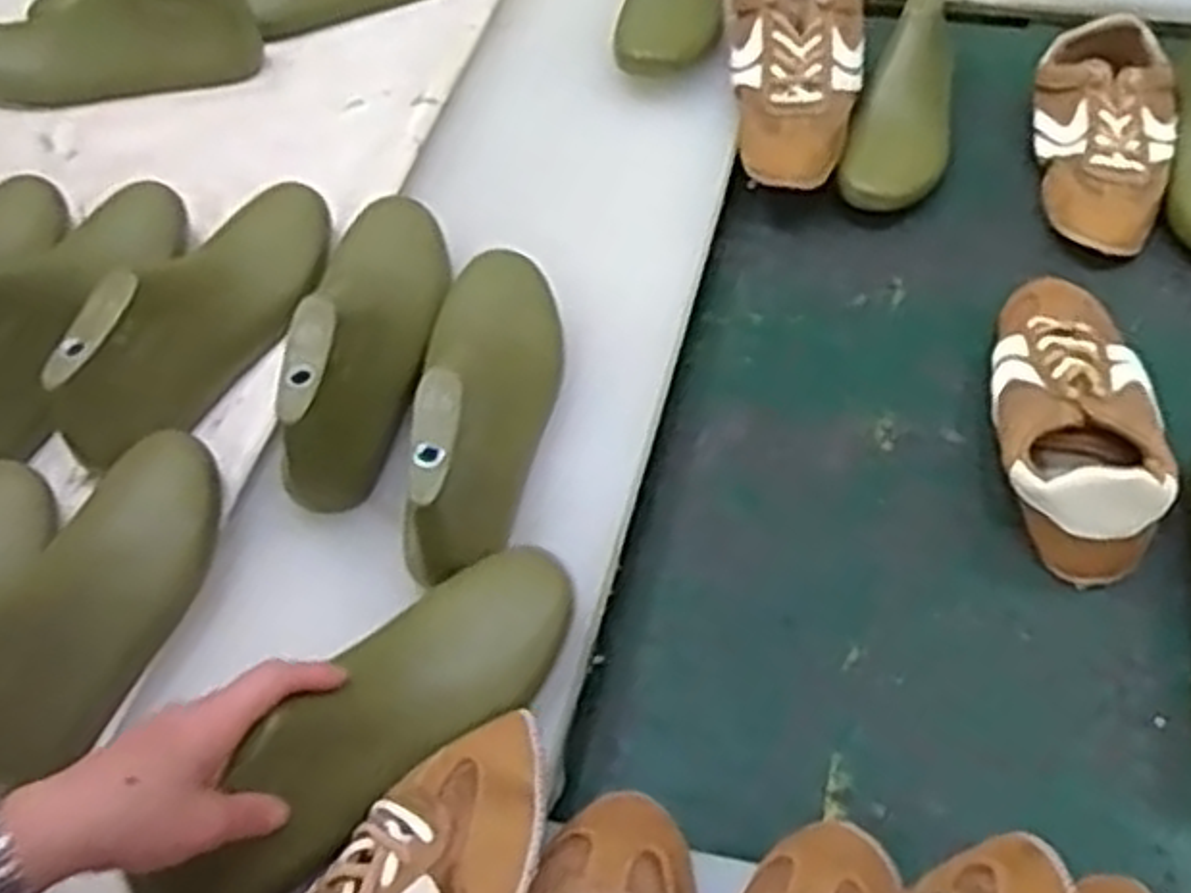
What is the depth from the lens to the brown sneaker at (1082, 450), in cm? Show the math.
Edges: (1026, 283), (1129, 574)
Physical size parallel to the image plane ≈ 20.0 cm
Size in the image = √((1129 - 1026)² + (574 - 283)²) = 309 px
Focal length ≈ 1180 px
Distance from the camera = focal length · physical size / size in the image = 1180 · 20.0 / 309 = 76.4 cm
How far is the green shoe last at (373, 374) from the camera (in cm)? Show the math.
Edges: (407, 197), (298, 504)
Physical size parallel to the image plane ≈ 20.6 cm
Size in the image = √((407 - 298)² + (504 - 197)²) = 326 px
Distance from the camera = focal length · physical size / size in the image = 1180 · 20.6 / 326 = 74.6 cm
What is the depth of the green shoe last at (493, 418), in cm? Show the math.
Edges: (519, 252), (433, 586)
Physical size parallel to the image plane ≈ 20.4 cm
Size in the image = √((519 - 433)² + (586 - 252)²) = 345 px
Distance from the camera = focal length · physical size / size in the image = 1180 · 20.4 / 345 = 69.8 cm
